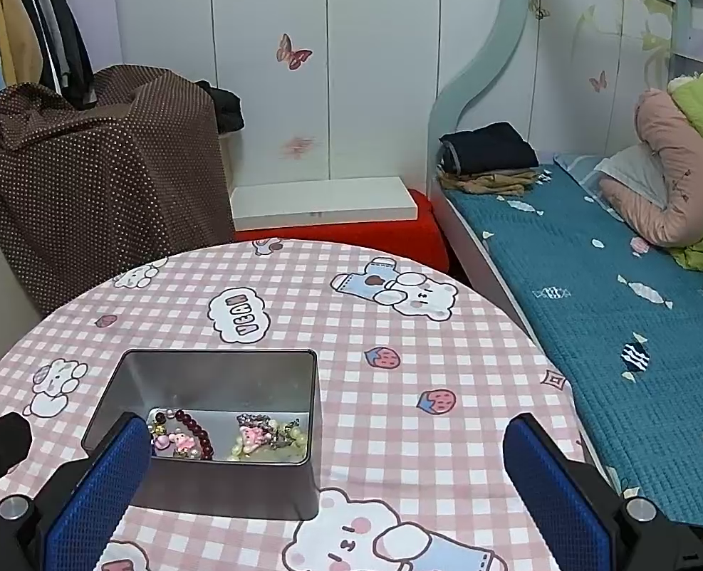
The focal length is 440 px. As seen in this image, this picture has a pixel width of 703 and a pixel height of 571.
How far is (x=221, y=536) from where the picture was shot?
0.24 meters

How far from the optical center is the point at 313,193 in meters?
1.52

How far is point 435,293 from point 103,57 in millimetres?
1444

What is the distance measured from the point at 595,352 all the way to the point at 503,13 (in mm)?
1225

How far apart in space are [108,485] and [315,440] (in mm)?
192

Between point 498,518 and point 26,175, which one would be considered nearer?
point 498,518

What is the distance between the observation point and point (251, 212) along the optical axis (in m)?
1.41

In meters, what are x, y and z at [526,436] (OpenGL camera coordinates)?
(0.042, -0.036, -0.095)

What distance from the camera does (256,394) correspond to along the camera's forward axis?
12.05 inches

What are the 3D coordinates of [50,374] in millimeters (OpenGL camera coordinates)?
(-297, -88, -358)

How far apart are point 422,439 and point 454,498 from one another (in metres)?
0.05

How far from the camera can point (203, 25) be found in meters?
1.26

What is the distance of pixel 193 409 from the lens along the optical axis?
1.043ft

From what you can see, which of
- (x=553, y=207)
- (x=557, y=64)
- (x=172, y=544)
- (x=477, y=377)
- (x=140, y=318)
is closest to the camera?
(x=172, y=544)

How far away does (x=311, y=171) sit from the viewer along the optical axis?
1607mm

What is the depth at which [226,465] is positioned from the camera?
0.22m

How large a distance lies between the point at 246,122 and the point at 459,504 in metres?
1.49

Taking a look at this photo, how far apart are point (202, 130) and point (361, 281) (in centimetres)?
82.4

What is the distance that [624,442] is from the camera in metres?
0.59

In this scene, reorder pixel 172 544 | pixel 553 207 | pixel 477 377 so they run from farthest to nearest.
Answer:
1. pixel 553 207
2. pixel 477 377
3. pixel 172 544

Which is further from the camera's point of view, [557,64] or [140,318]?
[557,64]

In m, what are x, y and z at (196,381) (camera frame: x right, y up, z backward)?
(-0.113, -0.070, -0.303)

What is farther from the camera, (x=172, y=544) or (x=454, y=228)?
(x=454, y=228)
